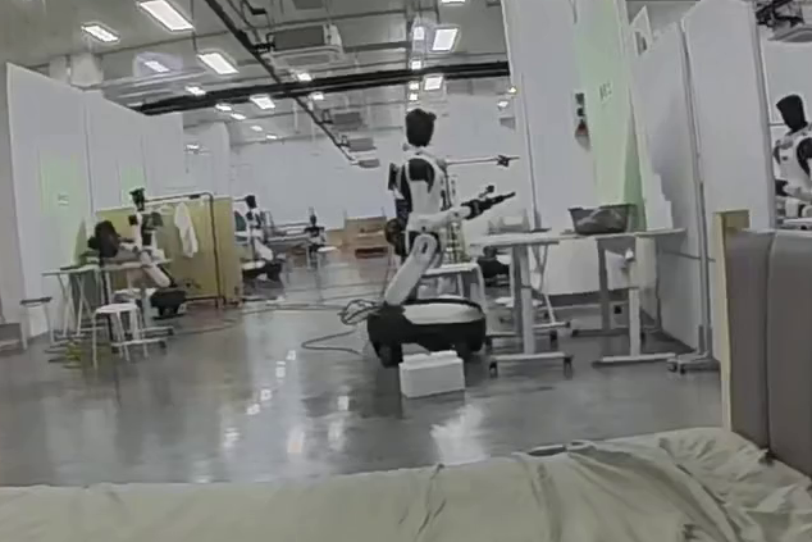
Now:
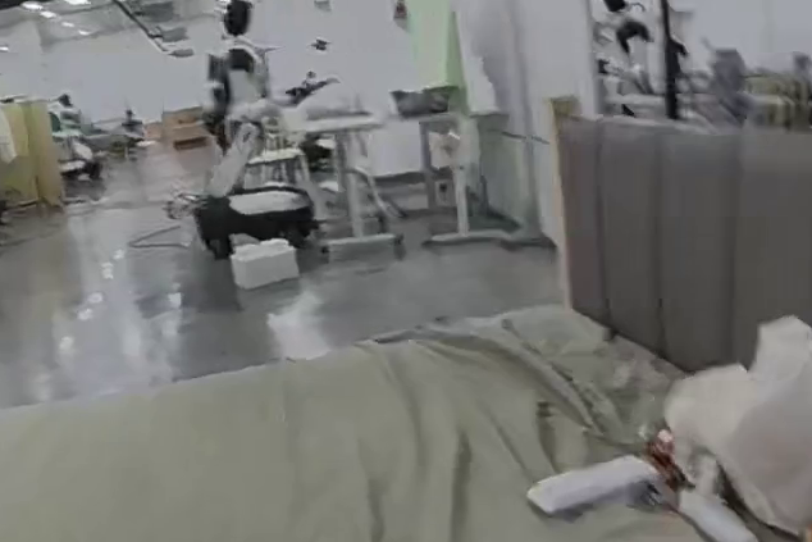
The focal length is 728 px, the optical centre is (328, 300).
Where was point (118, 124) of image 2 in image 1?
[301, 229]
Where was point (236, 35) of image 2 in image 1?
[418, 145]
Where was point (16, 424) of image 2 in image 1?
[157, 498]
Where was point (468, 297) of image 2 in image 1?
[632, 419]
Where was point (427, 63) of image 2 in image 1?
[605, 180]
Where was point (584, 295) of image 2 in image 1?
[745, 417]
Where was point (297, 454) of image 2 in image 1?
out of view
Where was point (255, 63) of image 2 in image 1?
[436, 174]
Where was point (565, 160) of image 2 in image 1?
[732, 274]
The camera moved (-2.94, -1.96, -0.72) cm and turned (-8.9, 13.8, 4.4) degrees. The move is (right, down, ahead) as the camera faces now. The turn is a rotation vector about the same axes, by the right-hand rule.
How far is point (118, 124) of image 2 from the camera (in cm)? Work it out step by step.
Same point in image 1: (301, 229)
Lens distortion: too large to triangulate
Estimated depth ≈ 709.5 cm
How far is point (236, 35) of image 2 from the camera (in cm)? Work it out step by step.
Same point in image 1: (418, 145)
Lens distortion: too large to triangulate
Estimated depth ≈ 422.3 cm
